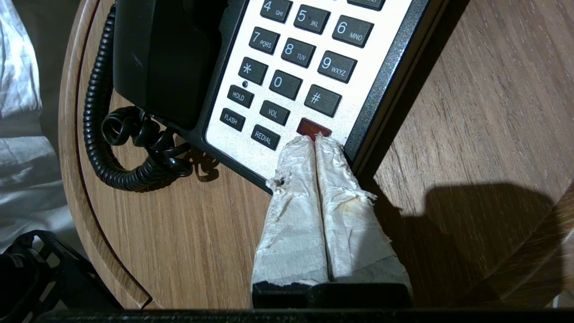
Comparing how far point 37,212 and the red key seen at 314,127 are from the camera, the nearer is the red key seen at 314,127.
The depth of point 548,175 is 11.7 cm.
From the viewpoint of this photo, point 292,80 is 12.8 cm away.
A string stretched from the red key seen at 314,127 to point 548,175 would measure 9.8 cm.
Point 326,175 and point 287,294 differ in depth, and the closer of them is point 287,294.
The z-distance from the camera to point 384,93 is 11.0 cm.
Point 218,164 lies at roughly 18.7 cm from the camera.
Taking depth into account, point 287,294 and point 292,80 are 9.1 cm apart.
